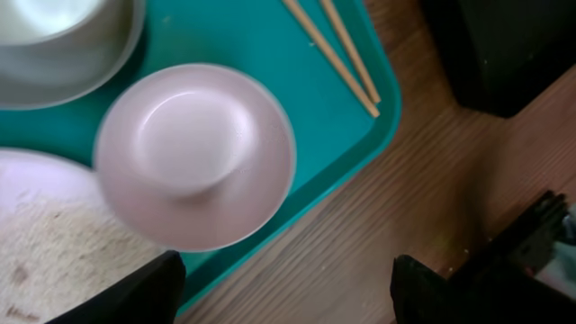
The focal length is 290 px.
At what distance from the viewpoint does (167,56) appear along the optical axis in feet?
0.666

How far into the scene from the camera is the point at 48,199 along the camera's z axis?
19.0 cm

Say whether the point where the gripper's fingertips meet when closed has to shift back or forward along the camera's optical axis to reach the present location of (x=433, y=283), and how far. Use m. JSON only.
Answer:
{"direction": "back", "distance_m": 0.023}

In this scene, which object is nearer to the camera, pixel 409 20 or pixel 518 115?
pixel 409 20

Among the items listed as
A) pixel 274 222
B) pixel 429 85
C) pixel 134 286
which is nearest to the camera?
pixel 134 286

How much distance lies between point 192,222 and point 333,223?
13.6 centimetres

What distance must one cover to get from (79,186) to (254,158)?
118 millimetres

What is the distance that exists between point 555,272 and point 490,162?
17.3cm

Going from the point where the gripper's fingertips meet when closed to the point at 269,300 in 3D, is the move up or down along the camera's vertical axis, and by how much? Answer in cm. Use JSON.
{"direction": "down", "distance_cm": 9.7}

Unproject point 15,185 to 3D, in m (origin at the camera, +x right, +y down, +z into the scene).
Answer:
(-0.171, 0.014, 0.181)

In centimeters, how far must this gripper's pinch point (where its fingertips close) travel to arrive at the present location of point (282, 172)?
11.5

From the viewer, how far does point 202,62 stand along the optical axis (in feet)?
0.693

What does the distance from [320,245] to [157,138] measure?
6.91 inches

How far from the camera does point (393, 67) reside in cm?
26.5

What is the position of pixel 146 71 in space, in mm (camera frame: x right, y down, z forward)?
(-99, -63, 201)

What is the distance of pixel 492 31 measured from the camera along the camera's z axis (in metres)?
0.291

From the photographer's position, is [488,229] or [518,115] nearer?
[518,115]

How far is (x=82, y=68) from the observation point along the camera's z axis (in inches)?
6.87

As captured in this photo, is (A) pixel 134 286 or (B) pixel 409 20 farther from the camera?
(B) pixel 409 20

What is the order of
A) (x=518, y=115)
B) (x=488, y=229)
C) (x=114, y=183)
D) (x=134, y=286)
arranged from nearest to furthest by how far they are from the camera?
1. (x=134, y=286)
2. (x=114, y=183)
3. (x=518, y=115)
4. (x=488, y=229)

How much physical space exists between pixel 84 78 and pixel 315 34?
0.532ft

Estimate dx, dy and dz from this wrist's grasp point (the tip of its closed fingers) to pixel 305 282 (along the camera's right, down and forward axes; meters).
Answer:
(0.017, 0.083, 0.192)

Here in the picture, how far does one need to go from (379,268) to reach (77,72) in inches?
12.40

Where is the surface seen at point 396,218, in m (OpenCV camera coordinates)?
(0.114, 0.058, 0.308)

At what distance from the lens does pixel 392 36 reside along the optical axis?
0.847ft

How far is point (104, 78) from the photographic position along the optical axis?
170 mm

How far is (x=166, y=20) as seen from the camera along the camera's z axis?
198 mm
